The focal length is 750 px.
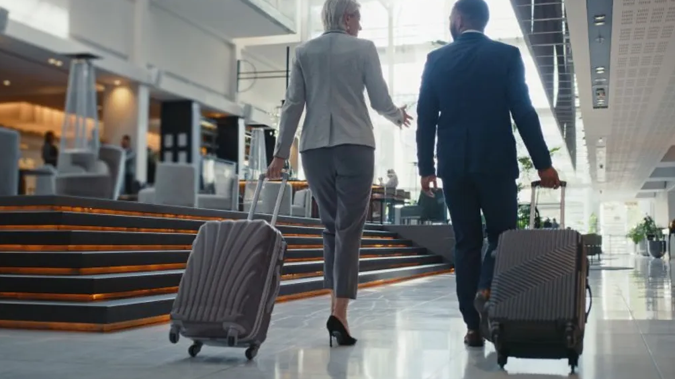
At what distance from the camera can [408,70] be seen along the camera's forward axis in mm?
25941

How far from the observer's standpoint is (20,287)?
410cm

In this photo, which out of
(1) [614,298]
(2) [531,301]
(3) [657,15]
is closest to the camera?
(2) [531,301]

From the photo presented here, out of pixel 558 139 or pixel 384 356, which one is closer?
pixel 384 356

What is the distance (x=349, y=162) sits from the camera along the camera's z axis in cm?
306

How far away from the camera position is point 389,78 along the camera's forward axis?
81.8 feet

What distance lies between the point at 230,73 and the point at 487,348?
665 inches

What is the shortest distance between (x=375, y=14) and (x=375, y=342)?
924 inches

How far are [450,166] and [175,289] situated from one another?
8.32ft

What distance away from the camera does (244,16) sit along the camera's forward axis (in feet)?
55.1

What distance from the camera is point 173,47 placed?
16.6 metres

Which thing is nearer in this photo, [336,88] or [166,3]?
[336,88]

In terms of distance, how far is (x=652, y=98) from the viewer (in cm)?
1152

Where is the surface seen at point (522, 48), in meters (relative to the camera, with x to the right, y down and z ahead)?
(6.12, -4.66, 24.71)

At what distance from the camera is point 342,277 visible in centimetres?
307

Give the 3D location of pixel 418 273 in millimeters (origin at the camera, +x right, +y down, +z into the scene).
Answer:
(1102, 1147, 10308)

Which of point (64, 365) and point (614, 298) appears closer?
point (64, 365)

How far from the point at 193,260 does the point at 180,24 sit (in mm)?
14920

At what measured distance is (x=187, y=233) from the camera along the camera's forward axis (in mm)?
5859

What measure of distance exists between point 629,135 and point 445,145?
13.3 meters

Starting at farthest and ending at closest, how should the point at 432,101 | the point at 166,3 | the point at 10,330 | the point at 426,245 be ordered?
the point at 166,3
the point at 426,245
the point at 10,330
the point at 432,101

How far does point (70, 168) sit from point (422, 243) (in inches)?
253

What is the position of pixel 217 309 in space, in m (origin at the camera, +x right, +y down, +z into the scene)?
(-0.42, 0.42, 2.64)
